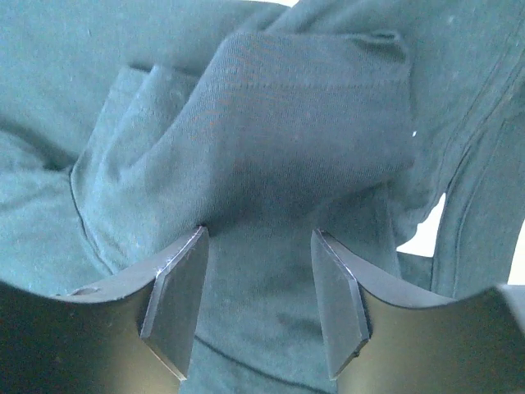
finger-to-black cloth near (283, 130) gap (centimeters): 4.9
